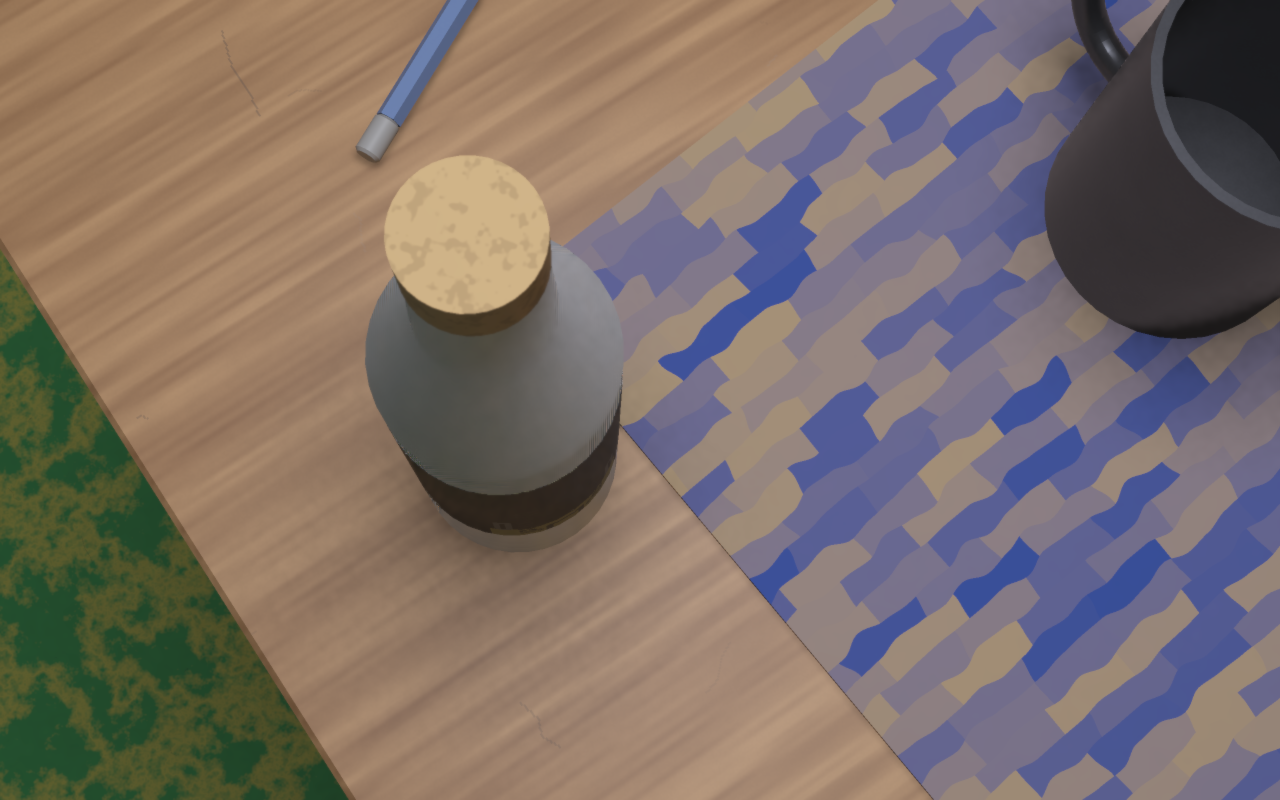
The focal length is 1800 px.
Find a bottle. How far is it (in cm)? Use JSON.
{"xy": [495, 358], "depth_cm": 36.0}
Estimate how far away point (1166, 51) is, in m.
0.53
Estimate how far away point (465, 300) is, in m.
0.32
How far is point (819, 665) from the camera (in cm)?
54.2
